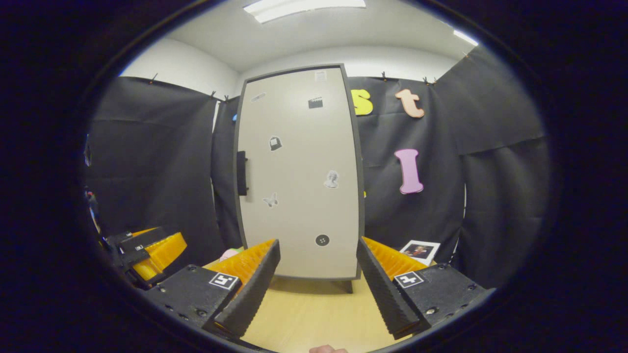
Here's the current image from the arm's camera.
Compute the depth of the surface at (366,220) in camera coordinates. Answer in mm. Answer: 907 mm
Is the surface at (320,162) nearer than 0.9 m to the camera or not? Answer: yes
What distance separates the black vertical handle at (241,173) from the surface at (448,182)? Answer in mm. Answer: 1122 mm
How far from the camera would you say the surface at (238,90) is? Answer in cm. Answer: 153.4 cm
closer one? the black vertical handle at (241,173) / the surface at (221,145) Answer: the black vertical handle at (241,173)
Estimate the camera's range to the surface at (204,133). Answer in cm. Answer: 106.4 cm
